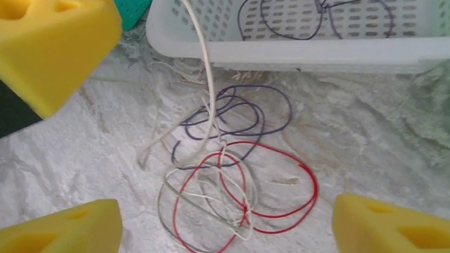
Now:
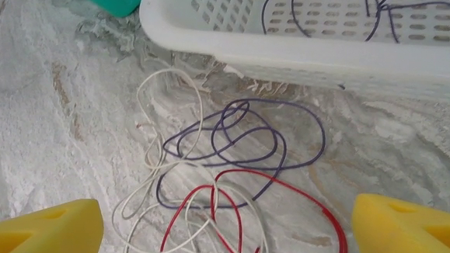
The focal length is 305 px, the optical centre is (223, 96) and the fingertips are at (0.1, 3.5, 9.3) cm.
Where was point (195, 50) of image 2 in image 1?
[191, 56]
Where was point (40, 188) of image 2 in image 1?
[80, 172]
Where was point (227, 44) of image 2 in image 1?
[216, 50]
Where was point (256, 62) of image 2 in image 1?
[238, 61]
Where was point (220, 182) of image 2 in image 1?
[217, 150]
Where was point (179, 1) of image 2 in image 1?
[174, 19]
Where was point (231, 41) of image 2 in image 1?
[219, 47]
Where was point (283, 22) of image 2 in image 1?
[255, 23]
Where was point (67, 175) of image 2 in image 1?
[100, 160]
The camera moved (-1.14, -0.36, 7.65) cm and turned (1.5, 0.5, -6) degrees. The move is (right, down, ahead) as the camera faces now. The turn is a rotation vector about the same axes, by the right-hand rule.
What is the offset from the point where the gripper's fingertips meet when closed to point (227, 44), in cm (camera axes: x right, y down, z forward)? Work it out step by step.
In image 1: (216, 50)
Lens distortion: small
With the camera's turn undone = (216, 50) rotated by (-1.5, -0.5, 6) degrees = (218, 57)
Shift in y = 57 - 44 = 13 px
Pixels from centre = 57 - 96 = -39 px
Depth = (focal length * move down - pixels from centre * move ahead) / shift = (305 * (-0.36) - (-39) * 7.65) / 13 = (-109.8 - (-298.35)) / 13 = 188.55 / 13 = 14.5 cm
Right of the camera = (x - centre x) * depth / focal length = (227 - 223) * 14.5 / 305 = 0.2 cm
Down from the camera = (y - centre y) * depth / focal length = (44 - 96) * 14.5 / 305 = -2.5 cm
Offset = (right, down, depth) - fingertips = (0.2, -2.5, 14.5) - (0.1, 3.5, 9.3) = (0.1, -6.0, 5.2) cm
Is that point where the fingertips would close? no
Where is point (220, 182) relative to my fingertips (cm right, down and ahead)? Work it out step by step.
In image 1: (217, 150)
Lens distortion: small
With the camera's turn undone = (217, 150) rotated by (-1.5, -0.5, 6) degrees = (208, 157)
Shift in y = 157 - 182 = -25 px
Pixels from centre = 157 - 96 = 61 px
Depth = (focal length * move down - pixels from centre * move ahead) / shift = (305 * (-0.36) - 61 * 7.65) / (-25) = (-109.8 - 466.65) / (-25) = -576.45 / (-25) = 23.1 cm
Right of the camera = (x - centre x) * depth / focal length = (220 - 223) * 23.1 / 305 = -0.2 cm
Down from the camera = (y - centre y) * depth / focal length = (182 - 96) * 23.1 / 305 = 6.5 cm
Offset = (right, down, depth) - fingertips = (-0.2, 6.5, 23.1) - (0.1, 3.5, 9.3) = (-0.3, 3.0, 13.8) cm
Is that point where the fingertips would close? no
